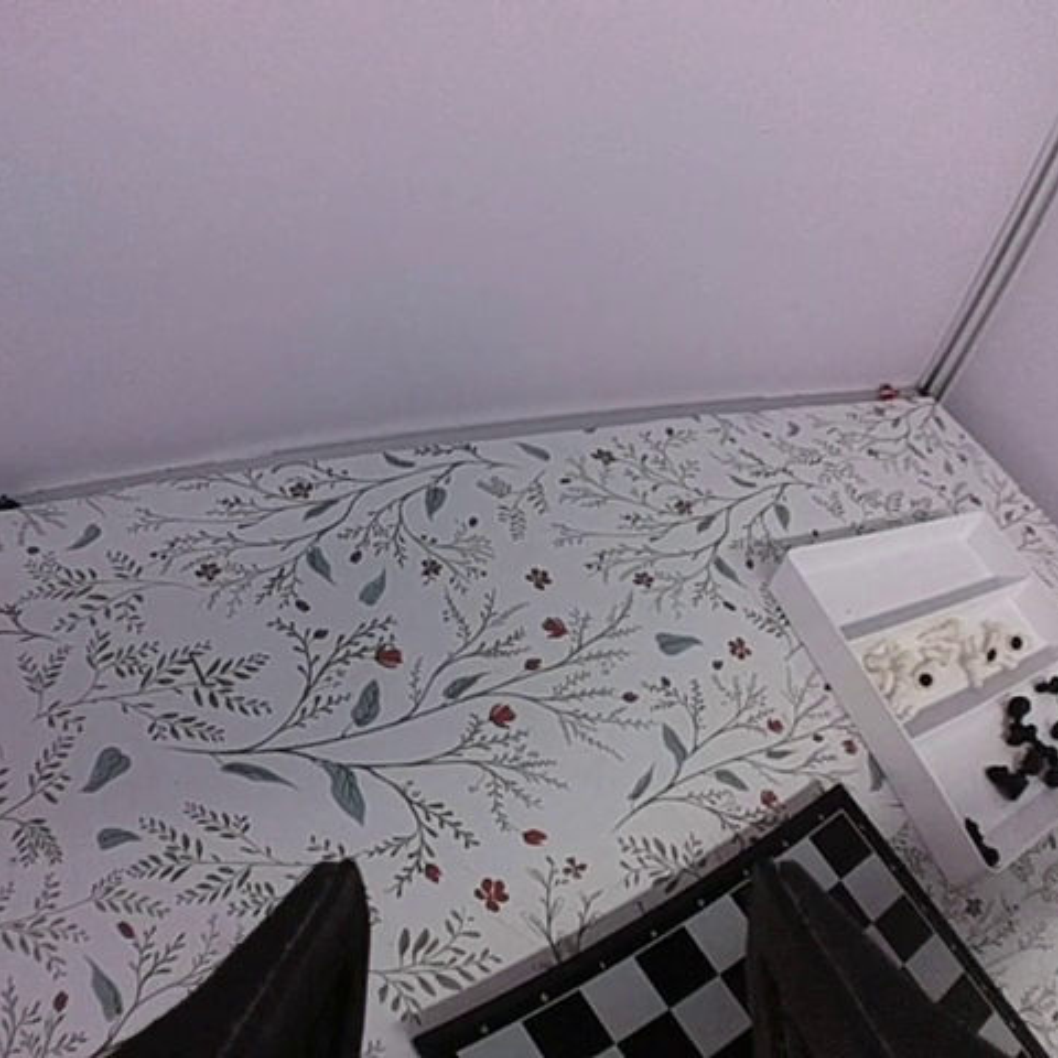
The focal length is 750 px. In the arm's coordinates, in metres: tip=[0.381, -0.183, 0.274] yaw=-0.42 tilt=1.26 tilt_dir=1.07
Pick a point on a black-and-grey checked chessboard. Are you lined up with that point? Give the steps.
Black-and-grey checked chessboard: pixel (653, 990)
Where the gripper would land, going straight down: (415, 1053)
Error right in the image ≈ 0.107 m
Error up in the image ≈ 0.033 m
Image right, in the arm's axes = (cos(yaw), sin(yaw)) = (cos(-0.42), sin(-0.42)) = (0.913, -0.408)
Image up, in the arm's axes = (-sin(yaw), cos(yaw)) = (0.408, 0.913)
Move = error right × image right + error up × image up = 0.107 × (0.913, -0.408) + 0.033 × (0.408, 0.913) = (0.111, -0.014) m
New position = tip + move = (0.381, -0.183) + (0.111, -0.014) = (0.492, -0.197) m
Length of the move = √(0.111² + (-0.014)²) = 0.112 m
Lined up (within 0.02 m)? 0.112 ≥ 0.02, so no
